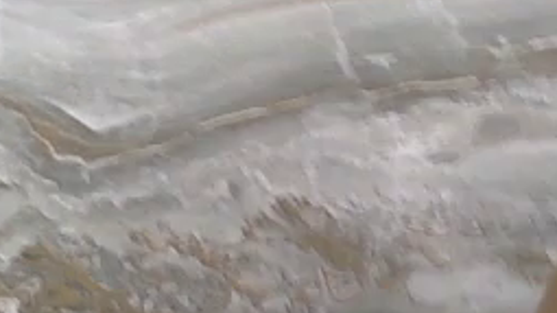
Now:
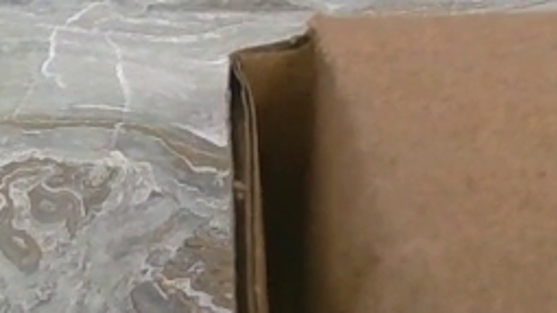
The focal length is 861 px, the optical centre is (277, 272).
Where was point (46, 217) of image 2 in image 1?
out of view
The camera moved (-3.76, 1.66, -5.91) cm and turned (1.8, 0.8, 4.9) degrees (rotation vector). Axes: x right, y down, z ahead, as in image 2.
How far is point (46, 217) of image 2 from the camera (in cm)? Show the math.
In image 1: out of view, so can't triangulate
Depth by eye ≈ 28.1 cm
